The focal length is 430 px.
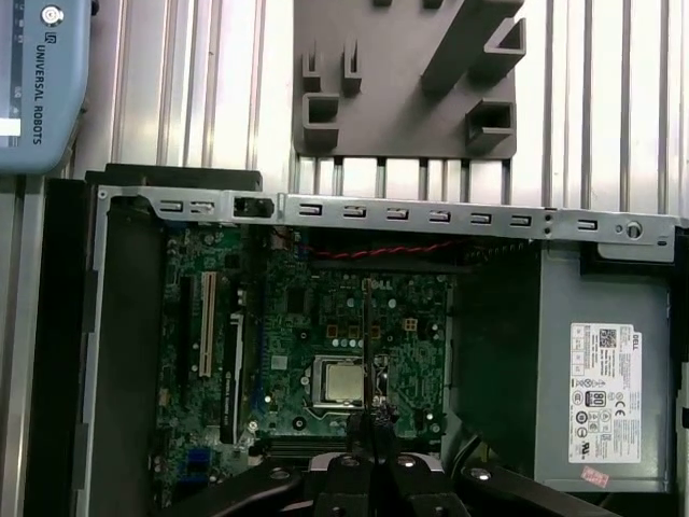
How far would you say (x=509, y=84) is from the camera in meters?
0.399

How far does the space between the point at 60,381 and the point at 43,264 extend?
0.057 m

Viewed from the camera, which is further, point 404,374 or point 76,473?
point 404,374

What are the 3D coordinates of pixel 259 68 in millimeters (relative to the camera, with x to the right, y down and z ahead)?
(-76, -179, 387)

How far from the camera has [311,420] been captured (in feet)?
1.195

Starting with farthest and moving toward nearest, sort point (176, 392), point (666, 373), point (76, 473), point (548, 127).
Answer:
point (548, 127), point (176, 392), point (666, 373), point (76, 473)

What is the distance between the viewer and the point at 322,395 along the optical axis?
0.361 m

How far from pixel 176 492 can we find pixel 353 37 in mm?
424

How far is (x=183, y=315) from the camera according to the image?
0.355 metres

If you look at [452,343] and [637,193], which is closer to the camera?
[452,343]

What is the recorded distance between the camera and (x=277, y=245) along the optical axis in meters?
0.358

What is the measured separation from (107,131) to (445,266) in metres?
0.323

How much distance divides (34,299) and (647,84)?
60.7 centimetres

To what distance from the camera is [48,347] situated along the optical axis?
202mm

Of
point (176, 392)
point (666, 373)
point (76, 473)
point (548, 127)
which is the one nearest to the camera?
point (76, 473)

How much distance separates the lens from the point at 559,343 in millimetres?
237

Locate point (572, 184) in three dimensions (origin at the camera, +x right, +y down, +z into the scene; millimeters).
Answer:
(219, -76, 406)

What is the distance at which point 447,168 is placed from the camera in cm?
39.7

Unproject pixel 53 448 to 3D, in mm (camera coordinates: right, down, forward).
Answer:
(-138, 88, 201)

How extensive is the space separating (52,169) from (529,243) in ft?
1.194

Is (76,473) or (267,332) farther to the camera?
(267,332)

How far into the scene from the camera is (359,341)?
370 mm
